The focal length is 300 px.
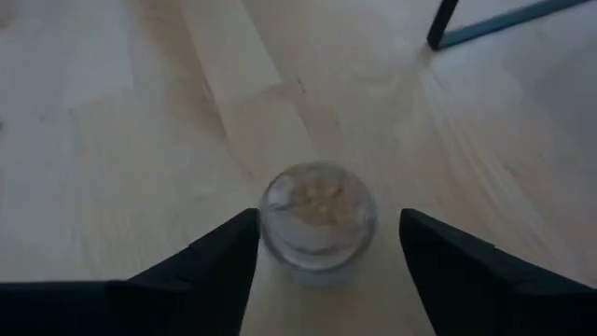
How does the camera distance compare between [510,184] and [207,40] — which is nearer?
[510,184]

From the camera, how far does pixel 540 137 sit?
16.4cm

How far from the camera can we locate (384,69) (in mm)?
189

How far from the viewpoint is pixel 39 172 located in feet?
0.556

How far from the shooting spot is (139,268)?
0.474 ft

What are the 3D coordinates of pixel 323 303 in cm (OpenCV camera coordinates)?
(1.0, 6.0, 13.5)

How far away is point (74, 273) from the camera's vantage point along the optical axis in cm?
14.5

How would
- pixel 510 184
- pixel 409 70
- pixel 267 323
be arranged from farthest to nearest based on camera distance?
pixel 409 70
pixel 510 184
pixel 267 323

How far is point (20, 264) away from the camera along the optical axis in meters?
0.148

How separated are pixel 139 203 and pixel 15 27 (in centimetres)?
18.6

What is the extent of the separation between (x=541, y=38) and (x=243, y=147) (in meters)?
0.203

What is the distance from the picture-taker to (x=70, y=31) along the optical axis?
0.715 ft

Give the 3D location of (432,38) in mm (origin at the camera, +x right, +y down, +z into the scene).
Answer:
(84, -83, 192)

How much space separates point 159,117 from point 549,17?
10.41 inches

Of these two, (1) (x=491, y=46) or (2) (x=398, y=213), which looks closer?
(2) (x=398, y=213)

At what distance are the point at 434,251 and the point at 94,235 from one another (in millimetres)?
159

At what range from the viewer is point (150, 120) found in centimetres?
18.1

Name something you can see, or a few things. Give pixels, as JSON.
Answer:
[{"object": "small clear jar", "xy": [318, 222]}]
